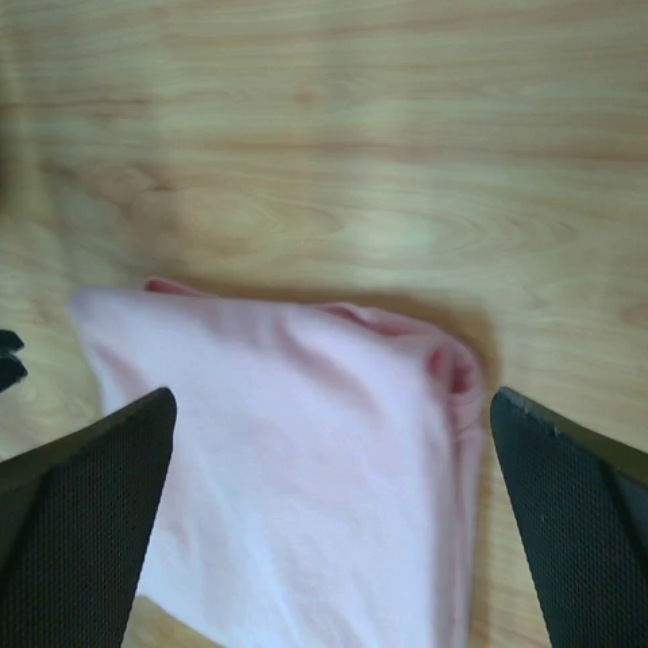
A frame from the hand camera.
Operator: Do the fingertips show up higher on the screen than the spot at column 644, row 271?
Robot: no
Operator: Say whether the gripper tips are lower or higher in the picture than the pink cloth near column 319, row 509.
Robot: higher
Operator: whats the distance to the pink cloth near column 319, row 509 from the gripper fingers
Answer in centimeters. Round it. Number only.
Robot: 13
